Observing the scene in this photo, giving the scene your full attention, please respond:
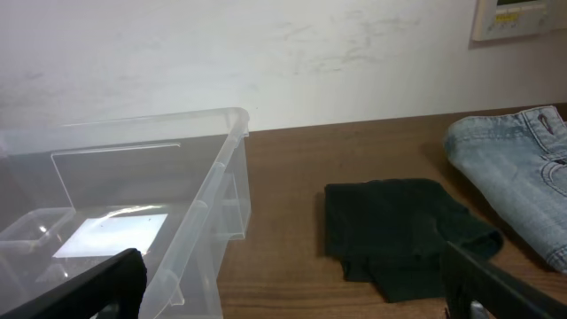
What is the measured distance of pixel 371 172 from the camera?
439mm

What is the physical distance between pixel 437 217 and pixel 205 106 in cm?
48.7

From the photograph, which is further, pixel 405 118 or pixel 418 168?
pixel 405 118

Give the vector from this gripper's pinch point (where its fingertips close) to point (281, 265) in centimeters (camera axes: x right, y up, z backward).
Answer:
(0.1, -7.9, -21.2)

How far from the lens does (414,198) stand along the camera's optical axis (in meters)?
0.33

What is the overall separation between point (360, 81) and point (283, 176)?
0.27 metres

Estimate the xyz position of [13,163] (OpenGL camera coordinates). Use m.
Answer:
(-0.377, -0.007, -0.402)

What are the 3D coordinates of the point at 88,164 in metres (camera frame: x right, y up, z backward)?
(-0.269, -0.008, -0.398)

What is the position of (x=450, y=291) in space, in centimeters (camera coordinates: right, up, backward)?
(4.9, -3.8, -8.2)

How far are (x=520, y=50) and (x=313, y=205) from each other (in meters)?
0.52

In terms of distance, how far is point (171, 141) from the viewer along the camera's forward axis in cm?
37.4

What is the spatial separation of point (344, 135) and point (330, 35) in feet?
0.62

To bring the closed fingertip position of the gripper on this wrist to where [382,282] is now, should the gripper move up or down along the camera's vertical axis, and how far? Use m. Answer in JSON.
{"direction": "down", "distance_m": 0.078}

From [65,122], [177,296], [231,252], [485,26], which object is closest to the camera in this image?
[177,296]

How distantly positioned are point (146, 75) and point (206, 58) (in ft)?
0.44

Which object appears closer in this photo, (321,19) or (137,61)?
(321,19)

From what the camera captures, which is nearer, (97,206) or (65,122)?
(97,206)

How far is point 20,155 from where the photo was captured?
1.295ft

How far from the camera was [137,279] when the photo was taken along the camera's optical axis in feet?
0.27

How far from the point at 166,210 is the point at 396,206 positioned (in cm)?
30.4

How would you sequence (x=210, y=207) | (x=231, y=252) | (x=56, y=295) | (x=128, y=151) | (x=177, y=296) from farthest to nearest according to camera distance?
(x=128, y=151) > (x=231, y=252) > (x=210, y=207) > (x=177, y=296) > (x=56, y=295)

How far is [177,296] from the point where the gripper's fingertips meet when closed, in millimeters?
82

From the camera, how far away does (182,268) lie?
5.93 inches

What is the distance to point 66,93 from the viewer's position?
61.2 centimetres

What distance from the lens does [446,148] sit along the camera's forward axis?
417mm

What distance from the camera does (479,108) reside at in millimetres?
600

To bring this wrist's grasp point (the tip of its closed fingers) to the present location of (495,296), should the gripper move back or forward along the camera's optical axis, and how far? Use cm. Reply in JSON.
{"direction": "back", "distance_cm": 3.0}
